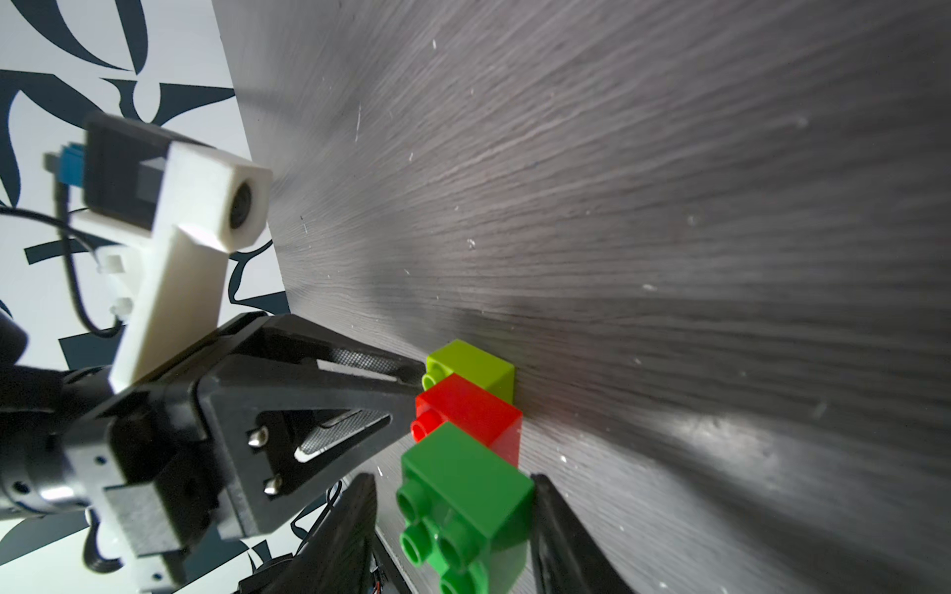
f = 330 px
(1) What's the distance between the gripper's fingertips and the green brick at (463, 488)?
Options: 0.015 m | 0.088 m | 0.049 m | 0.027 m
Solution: 0.015 m
